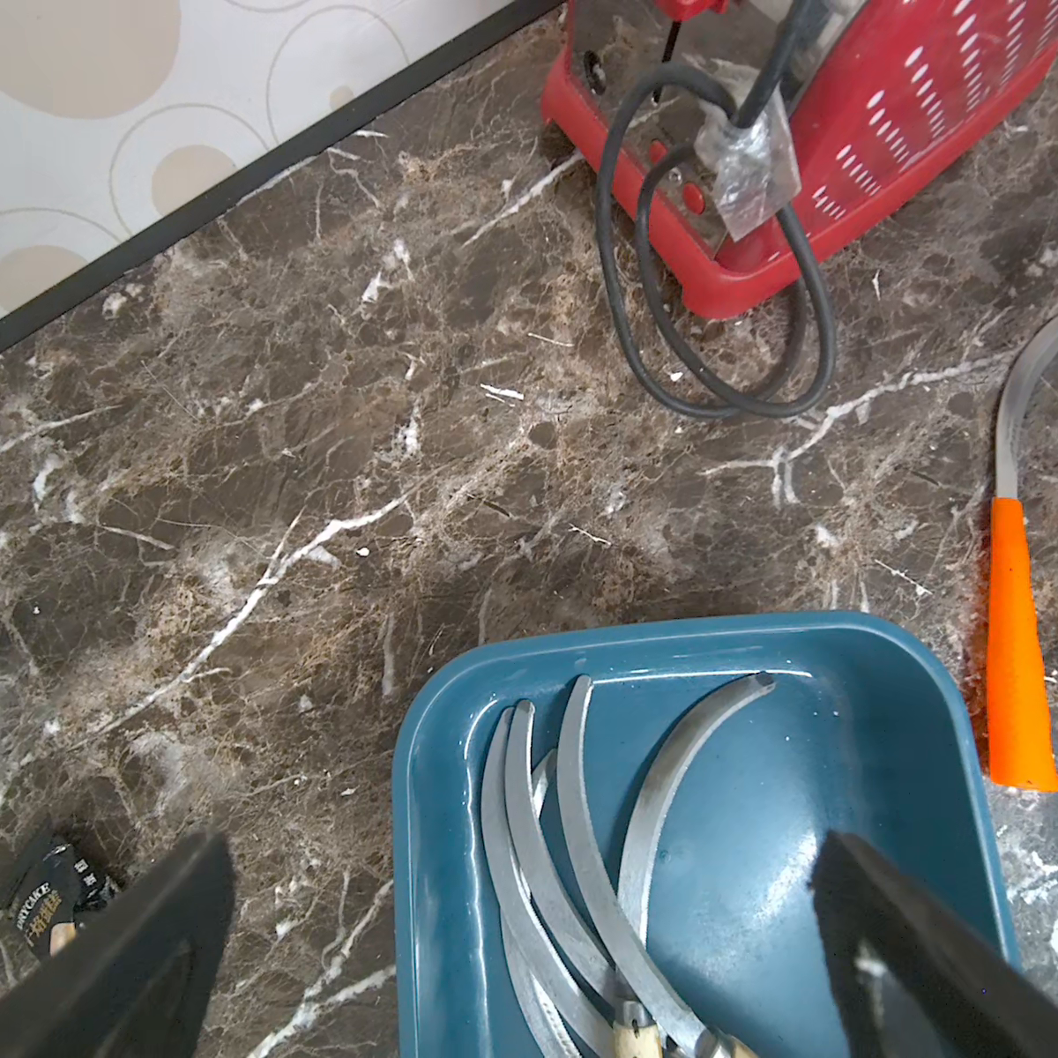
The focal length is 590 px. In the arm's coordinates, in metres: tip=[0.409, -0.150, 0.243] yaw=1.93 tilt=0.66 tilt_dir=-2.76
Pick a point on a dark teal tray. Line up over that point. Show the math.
Dark teal tray: at (846, 751)
Spot straight below the gripper: (532, 717)
Error right in the image ≈ 0.165 m
Error up in the image ≈ -0.017 m
Image right, in the arm's axes = (cos(yaw), sin(yaw)) = (cos(1.93), sin(1.93)) = (-0.352, 0.936)
Image up, in the arm's axes = (-sin(yaw), cos(yaw)) = (-0.936, -0.352)
Move = error right × image right + error up × image up = 0.165 × (-0.352, 0.936) + (-0.017) × (-0.936, -0.352) = (-0.042, 0.160) m
Goal = tip + move = (0.409, -0.150) + (-0.042, 0.160) = (0.367, 0.010) m
Distance to move = √((-0.042)² + 0.160²) = 0.165 m
Lined up before the move (within 0.02 m)? 0.165 ≥ 0.02, so no
